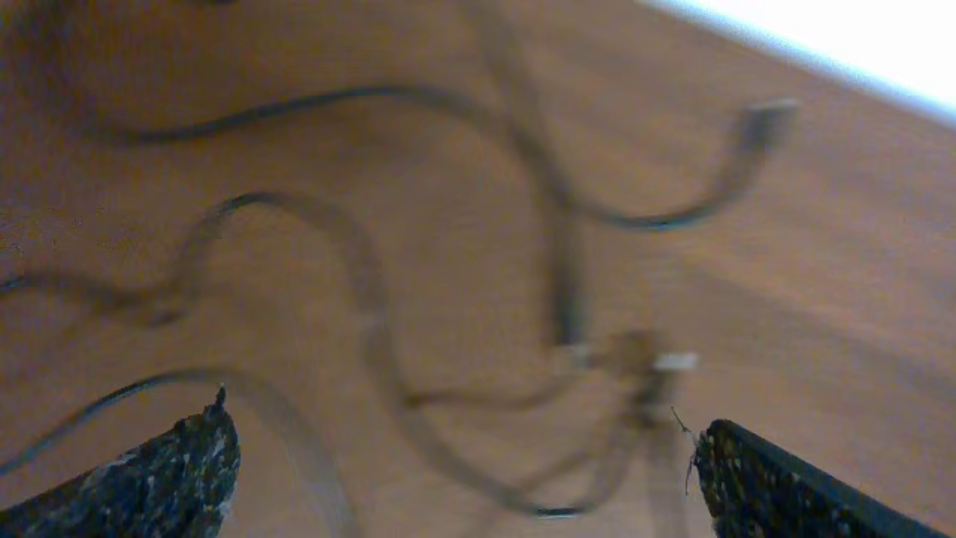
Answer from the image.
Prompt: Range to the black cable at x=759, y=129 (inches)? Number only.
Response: 11.1

